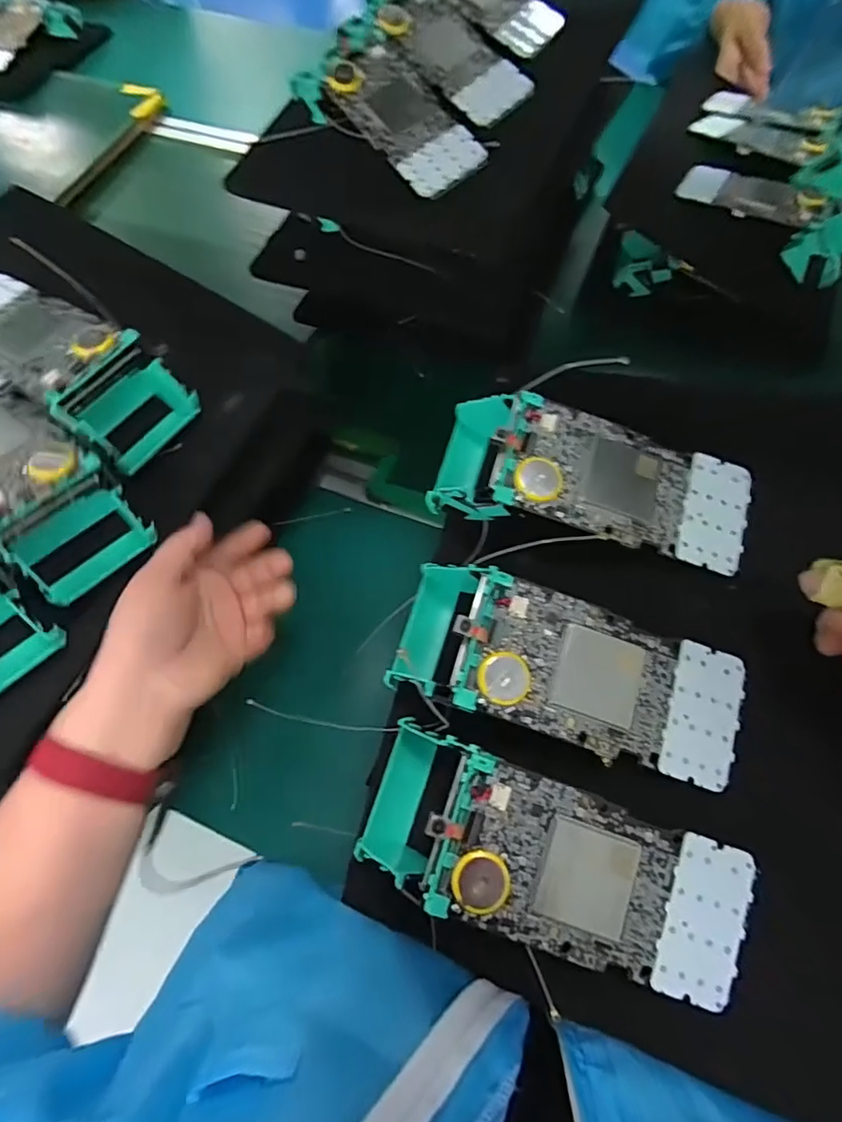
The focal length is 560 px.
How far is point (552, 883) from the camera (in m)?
0.234
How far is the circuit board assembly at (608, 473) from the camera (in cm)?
31.5
